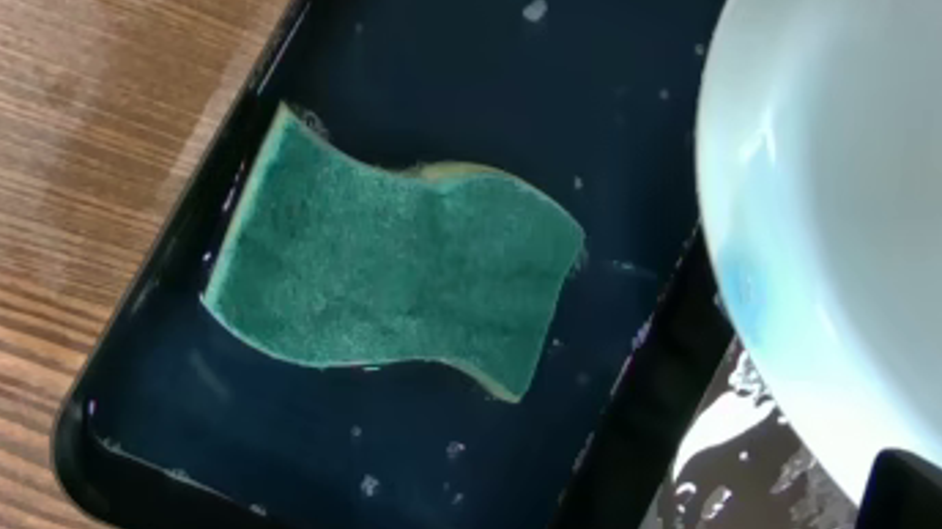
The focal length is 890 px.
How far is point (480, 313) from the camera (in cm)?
28.6
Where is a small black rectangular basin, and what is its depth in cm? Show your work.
Location: (497, 17)
Edges: (249, 77), (724, 345)
Size in the image = √((724 - 249)² + (345 - 77)²) = 545 px
True size ≈ 19.8 cm
Distance from the camera = focal length · true size / size in the image = 890 · 19.8 / 545 = 32.3 cm
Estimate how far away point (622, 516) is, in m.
0.325
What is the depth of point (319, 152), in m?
0.267
